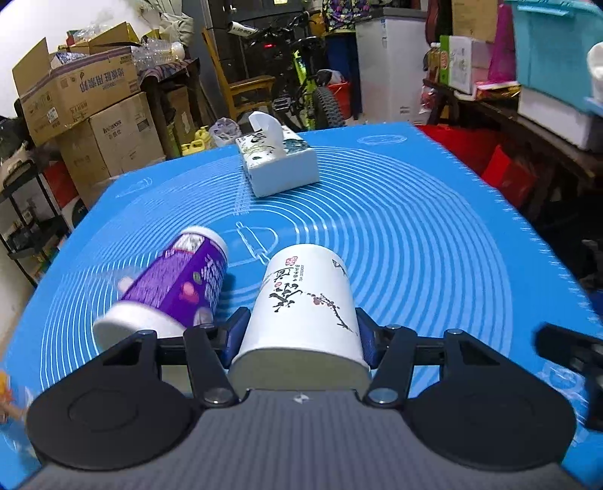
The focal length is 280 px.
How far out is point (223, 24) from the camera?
1.957 meters

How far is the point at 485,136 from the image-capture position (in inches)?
30.52

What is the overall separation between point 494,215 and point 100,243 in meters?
0.518

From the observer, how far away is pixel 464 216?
271 millimetres

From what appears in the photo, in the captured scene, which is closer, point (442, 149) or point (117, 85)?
point (442, 149)

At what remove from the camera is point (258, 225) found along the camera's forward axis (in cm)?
30.7

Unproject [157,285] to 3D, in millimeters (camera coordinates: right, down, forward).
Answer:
(-89, 24, 157)

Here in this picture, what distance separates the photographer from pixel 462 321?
0.181 meters

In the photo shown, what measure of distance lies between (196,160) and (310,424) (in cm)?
54.6

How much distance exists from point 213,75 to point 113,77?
1075 mm

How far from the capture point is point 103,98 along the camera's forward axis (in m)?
0.716

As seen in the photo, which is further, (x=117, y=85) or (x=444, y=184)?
(x=117, y=85)

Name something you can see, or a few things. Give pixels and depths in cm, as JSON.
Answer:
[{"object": "tissue box", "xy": [279, 165], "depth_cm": 33.0}, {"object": "white cup", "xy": [305, 313], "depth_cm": 10.8}, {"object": "blue mat", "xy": [433, 244], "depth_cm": 24.7}, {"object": "purple cup", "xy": [177, 287], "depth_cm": 16.3}]

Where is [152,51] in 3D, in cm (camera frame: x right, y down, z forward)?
(-69.2, -90.1, 93.1)

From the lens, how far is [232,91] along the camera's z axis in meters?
1.726

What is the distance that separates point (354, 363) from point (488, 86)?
91.8 cm

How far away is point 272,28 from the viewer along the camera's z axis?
105.3 cm

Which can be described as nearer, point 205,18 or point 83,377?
point 83,377
